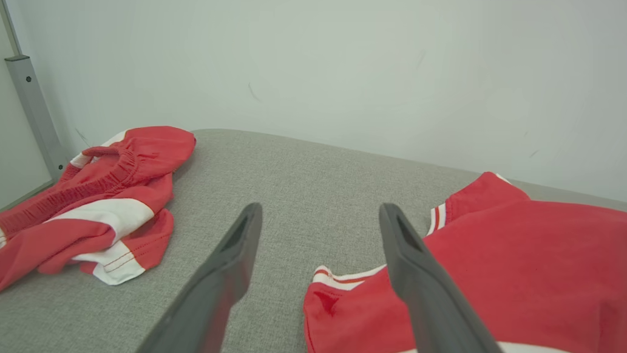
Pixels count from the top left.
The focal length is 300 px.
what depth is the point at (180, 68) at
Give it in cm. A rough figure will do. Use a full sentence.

The point at (180, 68) has a depth from the camera of 61 cm.

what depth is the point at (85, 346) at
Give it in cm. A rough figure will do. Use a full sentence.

The point at (85, 346) has a depth from the camera of 16 cm.

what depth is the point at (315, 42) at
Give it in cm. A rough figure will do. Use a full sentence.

The point at (315, 42) has a depth from the camera of 54 cm.

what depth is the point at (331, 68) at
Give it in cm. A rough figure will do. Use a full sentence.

The point at (331, 68) has a depth from the camera of 55 cm.

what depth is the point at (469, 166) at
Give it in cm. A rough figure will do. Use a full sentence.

The point at (469, 166) has a depth from the camera of 58 cm.

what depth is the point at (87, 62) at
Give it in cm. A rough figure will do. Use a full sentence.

The point at (87, 62) has a depth from the camera of 64 cm.

